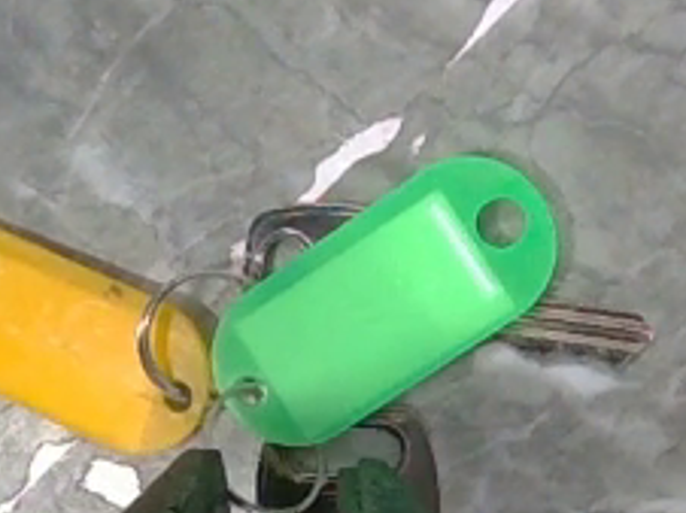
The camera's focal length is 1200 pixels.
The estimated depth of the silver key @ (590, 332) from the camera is 15.2 centimetres.
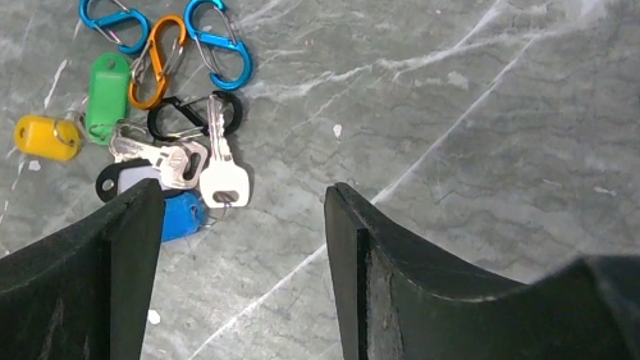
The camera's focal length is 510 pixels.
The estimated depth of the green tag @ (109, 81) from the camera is 26.7 centimetres.
